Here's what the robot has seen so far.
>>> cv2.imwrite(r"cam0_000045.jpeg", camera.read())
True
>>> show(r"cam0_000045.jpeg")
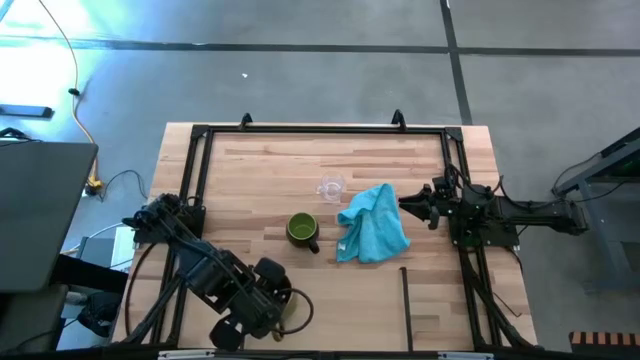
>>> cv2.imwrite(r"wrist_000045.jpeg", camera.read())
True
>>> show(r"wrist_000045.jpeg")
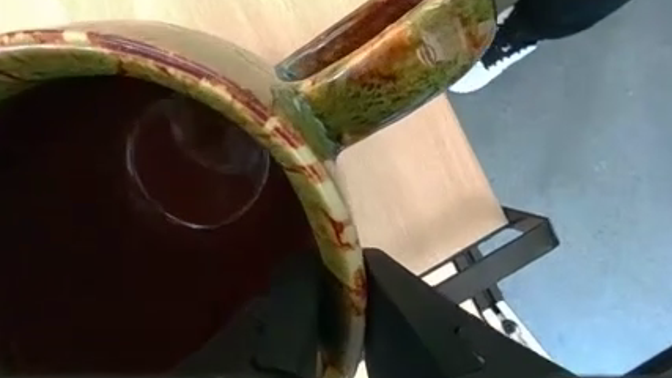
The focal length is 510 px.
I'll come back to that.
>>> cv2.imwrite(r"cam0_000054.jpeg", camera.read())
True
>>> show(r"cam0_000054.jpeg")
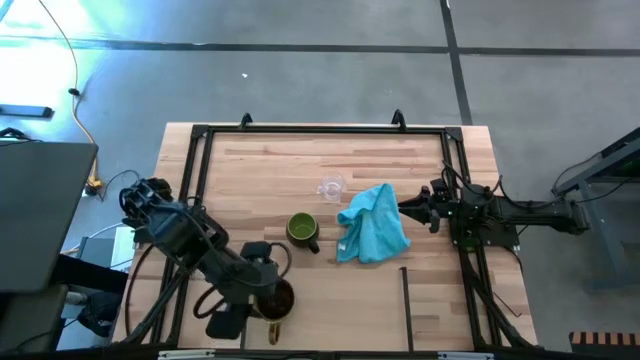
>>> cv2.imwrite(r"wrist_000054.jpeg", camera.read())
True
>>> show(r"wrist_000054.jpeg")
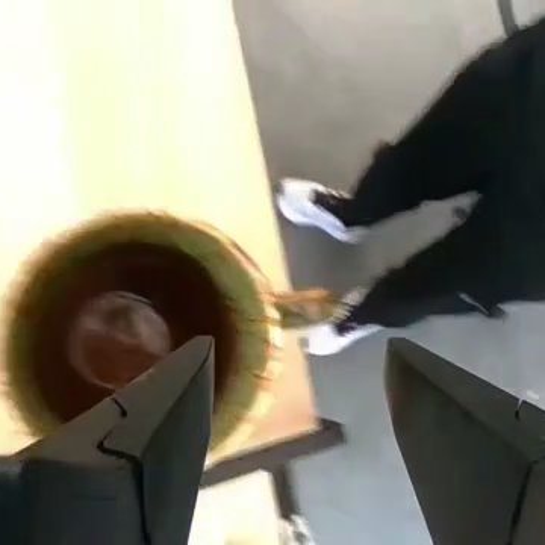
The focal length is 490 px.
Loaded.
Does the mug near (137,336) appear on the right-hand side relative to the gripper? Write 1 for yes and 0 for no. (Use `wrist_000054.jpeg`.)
0
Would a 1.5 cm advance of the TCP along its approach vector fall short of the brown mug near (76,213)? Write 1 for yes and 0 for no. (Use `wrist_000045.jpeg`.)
1
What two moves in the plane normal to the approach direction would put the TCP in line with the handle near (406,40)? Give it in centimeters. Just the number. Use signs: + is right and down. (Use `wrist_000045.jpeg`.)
1.0, -4.8
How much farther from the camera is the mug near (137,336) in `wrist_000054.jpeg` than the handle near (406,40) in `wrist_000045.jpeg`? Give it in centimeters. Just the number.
17.7
